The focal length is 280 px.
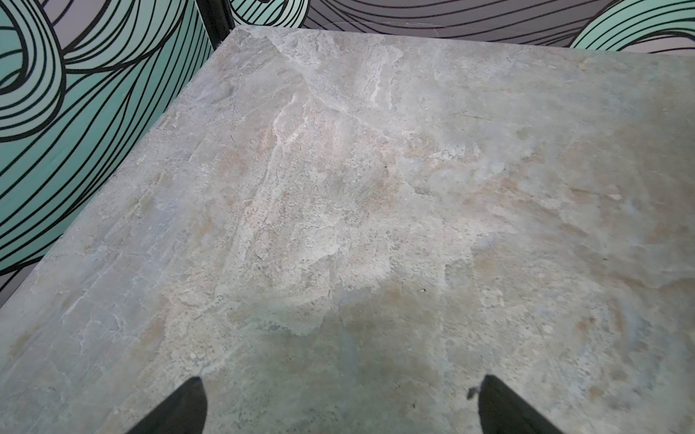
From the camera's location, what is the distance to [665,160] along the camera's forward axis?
0.233m

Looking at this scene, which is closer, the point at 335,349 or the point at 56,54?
the point at 335,349

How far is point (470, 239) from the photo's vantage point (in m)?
0.193

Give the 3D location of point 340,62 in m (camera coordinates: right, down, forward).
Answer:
(-0.009, -0.163, 0.324)

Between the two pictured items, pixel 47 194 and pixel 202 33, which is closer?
pixel 47 194

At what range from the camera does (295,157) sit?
24.0cm

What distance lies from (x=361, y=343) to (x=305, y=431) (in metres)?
0.048

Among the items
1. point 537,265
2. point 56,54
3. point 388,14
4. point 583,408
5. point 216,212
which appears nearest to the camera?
point 583,408

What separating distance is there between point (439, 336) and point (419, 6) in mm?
360

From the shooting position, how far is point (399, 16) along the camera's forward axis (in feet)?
1.191

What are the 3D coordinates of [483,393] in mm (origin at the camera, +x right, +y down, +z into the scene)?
(44, 54, 91)

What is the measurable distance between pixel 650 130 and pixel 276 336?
1.132ft

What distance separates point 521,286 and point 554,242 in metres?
0.043

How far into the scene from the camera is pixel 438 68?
1.029ft

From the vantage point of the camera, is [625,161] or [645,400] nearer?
[645,400]

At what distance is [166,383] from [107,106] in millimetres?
264

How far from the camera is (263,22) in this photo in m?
0.400

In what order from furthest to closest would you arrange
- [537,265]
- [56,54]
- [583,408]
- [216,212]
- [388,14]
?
[388,14], [56,54], [216,212], [537,265], [583,408]

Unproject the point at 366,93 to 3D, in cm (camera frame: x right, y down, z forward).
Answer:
(1.9, -11.6, 29.0)

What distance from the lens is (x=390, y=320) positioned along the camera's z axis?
163 mm

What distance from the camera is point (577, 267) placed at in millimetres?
181

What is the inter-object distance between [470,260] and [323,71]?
0.791 ft

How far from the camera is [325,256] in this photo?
18.7 cm
